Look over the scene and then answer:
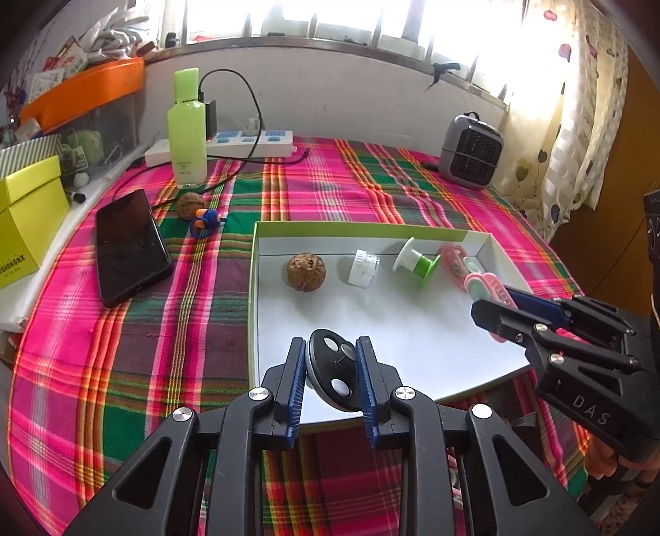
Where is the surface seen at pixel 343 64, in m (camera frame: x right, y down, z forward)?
(0.030, -0.465, 0.401)

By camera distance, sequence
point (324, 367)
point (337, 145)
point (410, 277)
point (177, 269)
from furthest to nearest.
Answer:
point (337, 145)
point (410, 277)
point (177, 269)
point (324, 367)

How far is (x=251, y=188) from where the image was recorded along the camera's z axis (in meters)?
0.282

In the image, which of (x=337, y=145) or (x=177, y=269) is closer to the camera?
(x=177, y=269)

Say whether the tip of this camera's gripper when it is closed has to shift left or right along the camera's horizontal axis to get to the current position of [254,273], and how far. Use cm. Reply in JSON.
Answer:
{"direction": "left", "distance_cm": 5.0}

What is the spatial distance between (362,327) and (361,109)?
0.530m

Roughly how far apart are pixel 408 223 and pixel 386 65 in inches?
17.09

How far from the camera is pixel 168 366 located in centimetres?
13.6

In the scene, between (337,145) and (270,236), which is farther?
(337,145)

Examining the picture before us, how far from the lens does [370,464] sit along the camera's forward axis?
0.118m

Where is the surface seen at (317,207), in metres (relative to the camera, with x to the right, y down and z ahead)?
(-0.014, -0.080, 0.272)

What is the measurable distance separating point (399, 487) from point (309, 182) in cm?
32.8

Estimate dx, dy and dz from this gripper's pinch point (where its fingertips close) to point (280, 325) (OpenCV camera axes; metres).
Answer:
(-0.034, -0.004, 0.039)

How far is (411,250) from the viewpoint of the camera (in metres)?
0.203

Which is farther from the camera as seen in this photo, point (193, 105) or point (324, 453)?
point (193, 105)

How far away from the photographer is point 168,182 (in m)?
0.282

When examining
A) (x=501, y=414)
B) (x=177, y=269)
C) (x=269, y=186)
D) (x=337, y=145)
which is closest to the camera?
(x=501, y=414)

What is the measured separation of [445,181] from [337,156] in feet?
0.675

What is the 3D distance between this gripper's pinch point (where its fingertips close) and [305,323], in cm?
4.7

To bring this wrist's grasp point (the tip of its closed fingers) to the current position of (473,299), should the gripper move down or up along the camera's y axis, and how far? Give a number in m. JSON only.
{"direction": "up", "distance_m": 0.023}

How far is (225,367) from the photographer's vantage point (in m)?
0.144

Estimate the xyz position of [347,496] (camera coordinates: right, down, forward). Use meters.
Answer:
(0.010, 0.120, 0.103)

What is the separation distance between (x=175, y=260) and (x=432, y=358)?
8.87 inches

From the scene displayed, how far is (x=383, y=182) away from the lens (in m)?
0.348

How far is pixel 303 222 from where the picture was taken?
0.638ft

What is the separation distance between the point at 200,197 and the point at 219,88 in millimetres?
378

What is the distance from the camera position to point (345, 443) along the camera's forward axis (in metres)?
0.125
